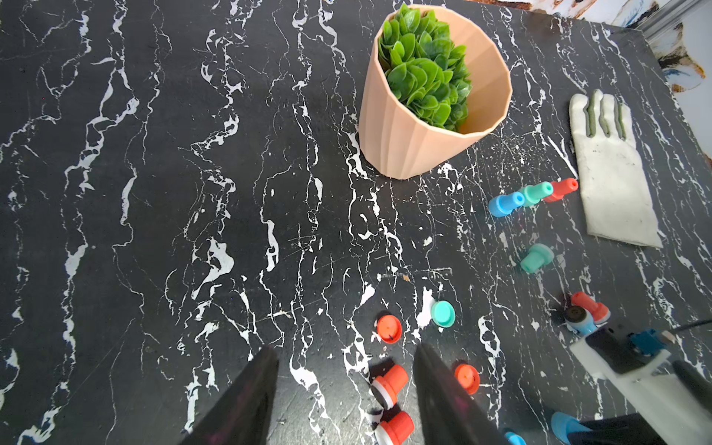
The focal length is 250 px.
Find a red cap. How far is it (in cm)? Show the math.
Position in the image: (465, 373)
Edges: (459, 365), (477, 388)
Size in the image = √((477 − 459)² + (388 − 365)²) = 29 px
Physical size ≈ 3.1 cm
Distance = focal length × physical size / size in the image = 250 × 3.1 / 29 = 26.7 cm
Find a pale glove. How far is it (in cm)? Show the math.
Position in the image: (621, 218)
Edges: (596, 89), (625, 241)
Size in the image = √((625 − 596)² + (241 − 89)²) = 155 px
Physical size ≈ 24.2 cm
Distance = focal length × physical size / size in the image = 250 × 24.2 / 155 = 39.0 cm
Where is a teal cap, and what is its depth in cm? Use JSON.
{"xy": [441, 311], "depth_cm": 28.1}
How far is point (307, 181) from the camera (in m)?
0.294
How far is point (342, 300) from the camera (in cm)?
26.7
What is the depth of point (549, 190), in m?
0.320
